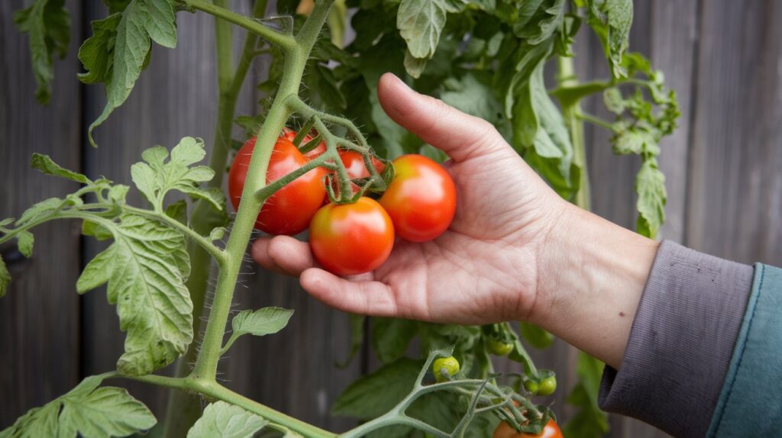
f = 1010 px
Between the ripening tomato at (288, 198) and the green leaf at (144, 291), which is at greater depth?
The ripening tomato lies farther out.

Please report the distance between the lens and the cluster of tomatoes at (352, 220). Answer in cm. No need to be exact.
Depth: 51 centimetres.

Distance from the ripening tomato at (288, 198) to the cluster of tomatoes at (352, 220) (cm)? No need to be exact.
The distance is about 3 centimetres.

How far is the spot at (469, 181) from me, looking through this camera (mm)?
Looks like 587 millimetres.

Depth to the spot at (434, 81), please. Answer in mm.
I'd say 593 millimetres.

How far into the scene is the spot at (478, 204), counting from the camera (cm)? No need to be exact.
Estimated at 59 centimetres.

